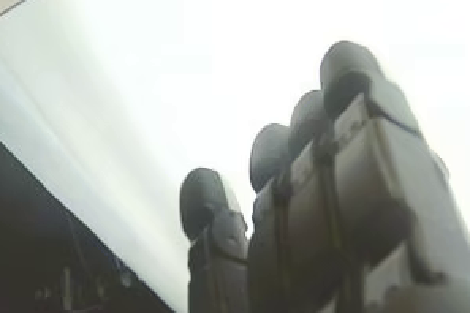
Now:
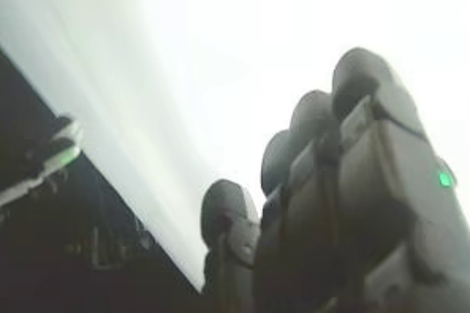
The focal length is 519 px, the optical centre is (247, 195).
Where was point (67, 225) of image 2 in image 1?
[33, 269]
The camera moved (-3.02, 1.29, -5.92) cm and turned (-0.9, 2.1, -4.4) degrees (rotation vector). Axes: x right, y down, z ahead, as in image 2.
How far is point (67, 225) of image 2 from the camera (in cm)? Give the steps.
Match in image 1: (33, 269)
Lens distortion: small
Without the rotation = (33, 269) rotated by (0.9, -2.1, 4.4) degrees = (6, 244)
Parallax in x = 6 - 67 = -61 px
Pixels from centre = 6 - 247 = -241 px
Depth = (focal length * move right - pixels from centre * move ahead) / parallax = (519 * (-3.02) - (-241) * (-5.92)) / (-61) = (-1567.38 - 1426.72) / (-61) = -2994.1 / (-61) = 49.1 cm
